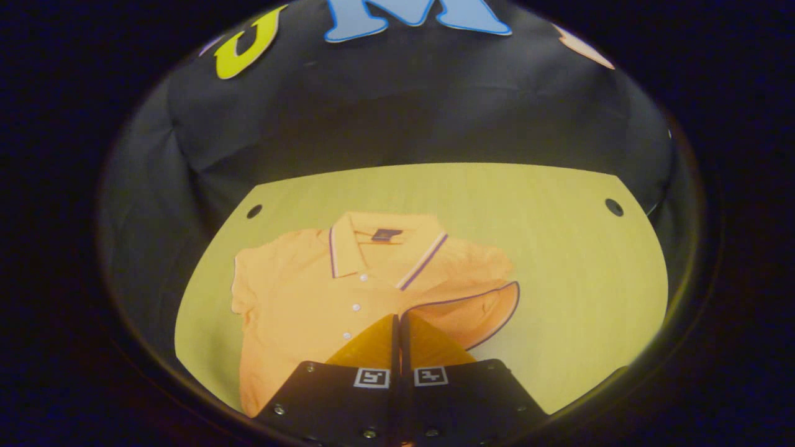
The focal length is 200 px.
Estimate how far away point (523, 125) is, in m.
0.302
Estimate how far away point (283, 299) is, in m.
0.229
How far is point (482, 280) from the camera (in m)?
0.210
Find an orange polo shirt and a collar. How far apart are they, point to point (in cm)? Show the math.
Orange polo shirt: at (324, 280), depth ≈ 24.7 cm
Collar: at (410, 258), depth ≈ 25.7 cm
Gap in the image plane ≈ 12.0 cm
Depth gap = 25.7 − 24.7 = 1.0 cm
Distance = √(gap in the image plane² + depth gap²) = √(12.0² + 1.0²) = 12.0 cm
